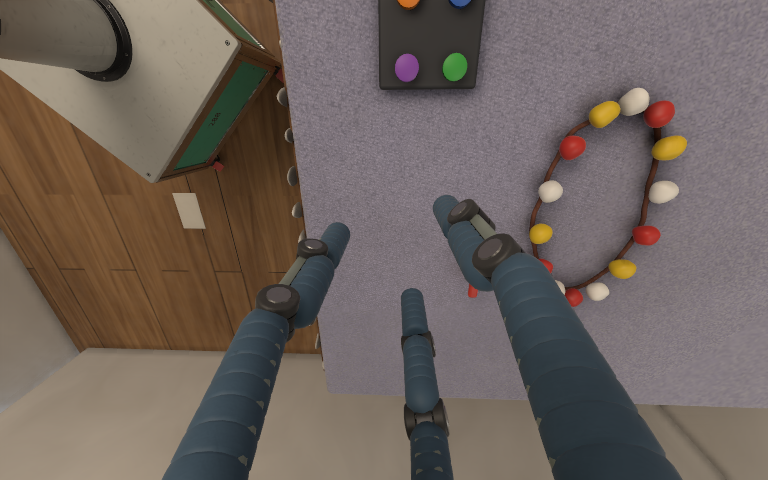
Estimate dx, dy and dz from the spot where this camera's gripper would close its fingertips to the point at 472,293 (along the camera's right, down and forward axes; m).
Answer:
(0.119, 0.067, 0.226)

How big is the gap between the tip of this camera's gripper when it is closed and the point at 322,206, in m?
0.246

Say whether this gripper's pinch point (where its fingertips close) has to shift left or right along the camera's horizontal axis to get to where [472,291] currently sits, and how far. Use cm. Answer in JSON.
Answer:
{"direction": "right", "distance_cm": 11.9}

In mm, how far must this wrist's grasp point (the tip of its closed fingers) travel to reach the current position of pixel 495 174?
254

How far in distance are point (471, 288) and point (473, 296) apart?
14 mm

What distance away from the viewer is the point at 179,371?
4.582 ft

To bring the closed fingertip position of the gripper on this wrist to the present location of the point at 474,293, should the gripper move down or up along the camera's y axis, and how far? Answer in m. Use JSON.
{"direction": "down", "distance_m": 0.067}

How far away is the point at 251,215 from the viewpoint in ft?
3.842

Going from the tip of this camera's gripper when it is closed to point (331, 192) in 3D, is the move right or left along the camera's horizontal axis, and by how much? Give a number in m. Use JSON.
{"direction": "left", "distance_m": 0.082}

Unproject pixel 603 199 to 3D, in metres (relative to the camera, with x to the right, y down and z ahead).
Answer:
(0.295, -0.054, 0.365)

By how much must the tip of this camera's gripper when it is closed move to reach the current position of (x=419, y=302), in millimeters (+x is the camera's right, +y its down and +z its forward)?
(14, 30, 10)

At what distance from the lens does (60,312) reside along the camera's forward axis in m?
1.444

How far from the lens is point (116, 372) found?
139.3 cm

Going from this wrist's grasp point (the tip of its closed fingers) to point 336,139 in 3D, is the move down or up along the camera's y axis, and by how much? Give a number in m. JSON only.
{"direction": "up", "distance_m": 0.139}

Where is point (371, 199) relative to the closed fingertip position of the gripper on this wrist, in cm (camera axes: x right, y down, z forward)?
(-2.6, -6.7, 21.2)

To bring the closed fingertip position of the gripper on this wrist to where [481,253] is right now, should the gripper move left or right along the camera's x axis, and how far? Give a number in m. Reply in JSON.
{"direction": "right", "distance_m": 0.022}

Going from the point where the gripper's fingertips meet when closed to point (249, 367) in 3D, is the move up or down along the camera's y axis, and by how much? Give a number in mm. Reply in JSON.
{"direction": "down", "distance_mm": 23}

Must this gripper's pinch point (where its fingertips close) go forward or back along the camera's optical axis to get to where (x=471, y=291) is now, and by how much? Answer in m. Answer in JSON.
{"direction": "forward", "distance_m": 0.225}
